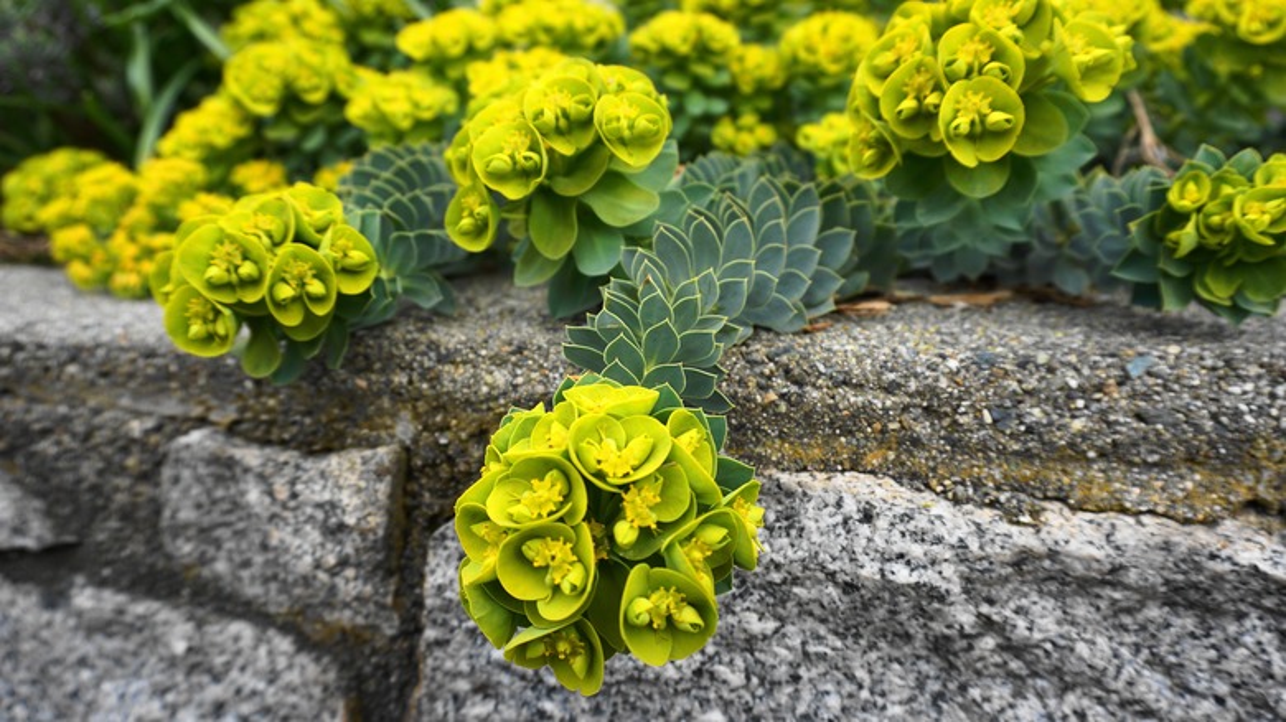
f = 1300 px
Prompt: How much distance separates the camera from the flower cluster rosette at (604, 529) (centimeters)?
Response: approximately 37.3 centimeters

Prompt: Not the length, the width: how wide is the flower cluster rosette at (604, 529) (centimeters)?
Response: approximately 8.4 centimeters

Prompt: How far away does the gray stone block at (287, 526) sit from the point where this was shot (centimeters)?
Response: approximately 51.6 centimeters

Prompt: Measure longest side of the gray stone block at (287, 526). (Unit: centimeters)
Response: approximately 9.8 centimeters

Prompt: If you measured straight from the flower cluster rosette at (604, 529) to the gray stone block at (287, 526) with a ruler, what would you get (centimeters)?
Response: approximately 19.4 centimeters

